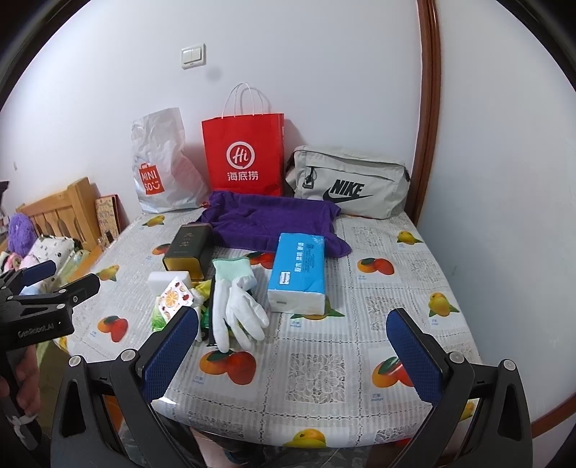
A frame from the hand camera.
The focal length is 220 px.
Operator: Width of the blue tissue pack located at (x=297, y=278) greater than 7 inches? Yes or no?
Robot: no
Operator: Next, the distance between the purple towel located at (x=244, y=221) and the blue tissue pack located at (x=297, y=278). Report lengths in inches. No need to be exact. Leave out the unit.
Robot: 12
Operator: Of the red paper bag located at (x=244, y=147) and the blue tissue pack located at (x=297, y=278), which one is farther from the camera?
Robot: red paper bag
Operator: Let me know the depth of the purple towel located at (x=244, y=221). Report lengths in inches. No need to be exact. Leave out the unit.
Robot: 23
